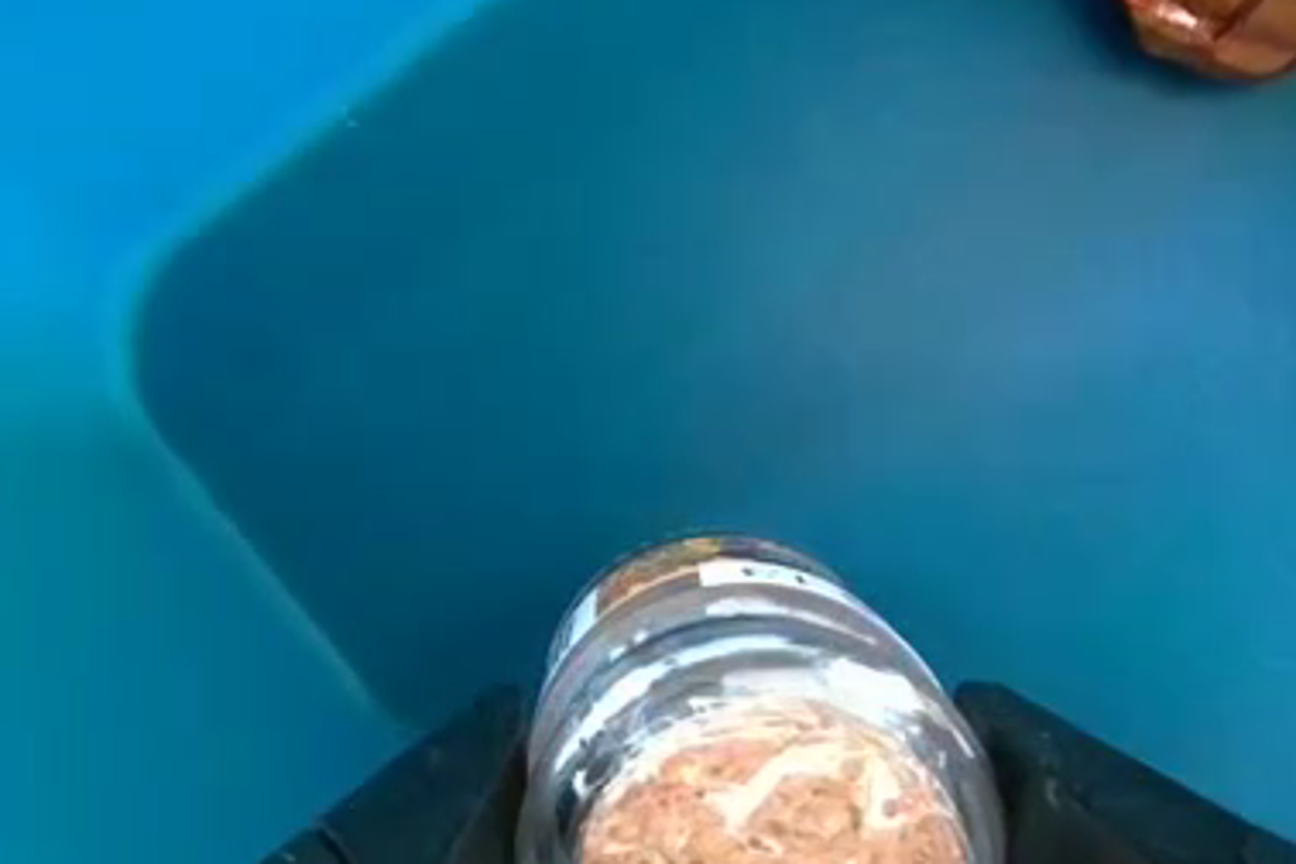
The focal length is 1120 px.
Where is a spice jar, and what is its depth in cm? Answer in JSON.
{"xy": [762, 810], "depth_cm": 7.9}
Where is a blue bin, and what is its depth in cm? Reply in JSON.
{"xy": [200, 279], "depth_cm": 13.4}
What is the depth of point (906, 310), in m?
0.14
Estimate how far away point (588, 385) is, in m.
0.14
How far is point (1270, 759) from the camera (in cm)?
14.7
